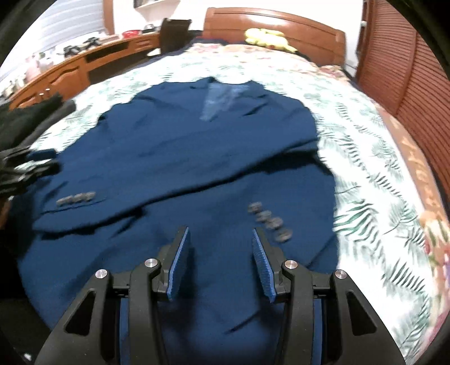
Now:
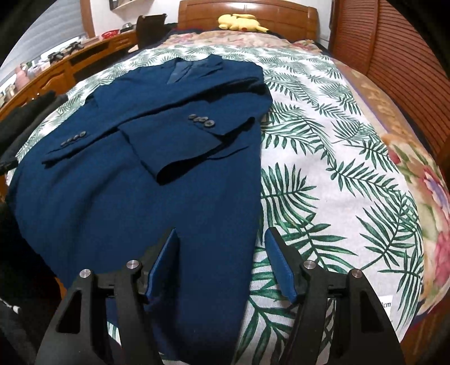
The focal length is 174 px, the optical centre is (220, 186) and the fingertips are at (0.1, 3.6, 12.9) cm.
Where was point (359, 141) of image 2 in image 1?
[404, 230]
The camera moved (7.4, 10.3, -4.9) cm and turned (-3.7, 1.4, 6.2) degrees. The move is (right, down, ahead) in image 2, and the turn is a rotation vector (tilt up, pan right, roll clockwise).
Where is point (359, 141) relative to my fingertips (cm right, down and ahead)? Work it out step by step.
Same point in image 1: (404, 230)
Lens distortion: too large to triangulate
Estimated depth ≈ 20.9 cm
Right of the camera ≈ 22.8 cm
Down from the camera ≈ -7.4 cm
From the fingertips = (right, down, depth) − fingertips = (22.8, -7.4, 20.9) − (0.1, 3.6, 12.9) = (22.7, -11.0, 8.0) cm
Would closing now pinch that exact spot? no
